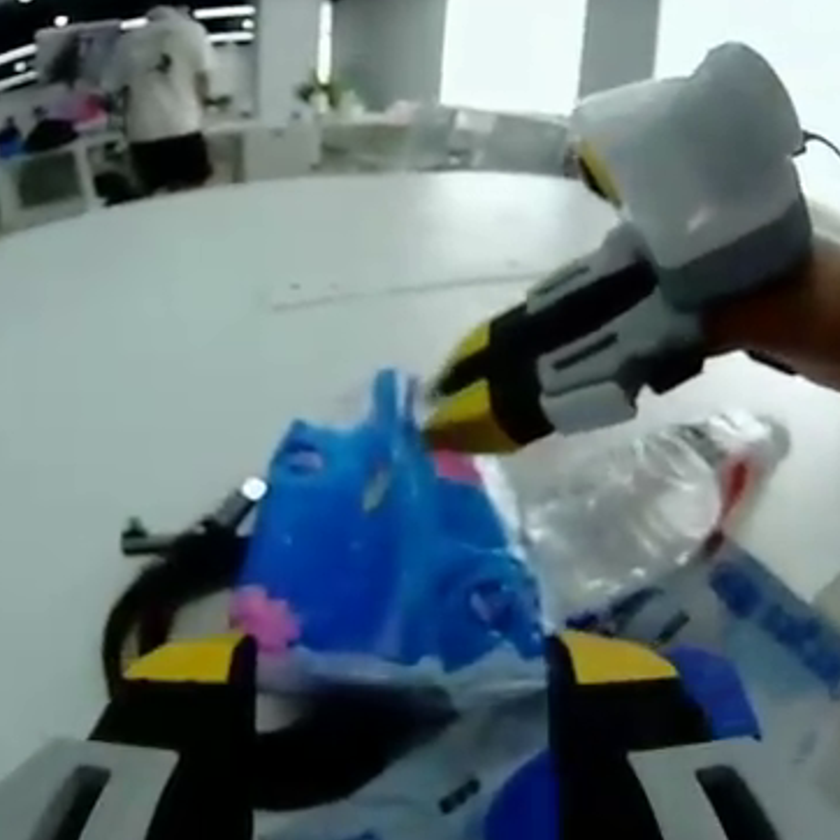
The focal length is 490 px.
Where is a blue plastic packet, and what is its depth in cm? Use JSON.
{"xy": [386, 581], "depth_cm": 14.2}
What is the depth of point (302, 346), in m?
0.329
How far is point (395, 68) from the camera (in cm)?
405.3
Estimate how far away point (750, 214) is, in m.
0.099
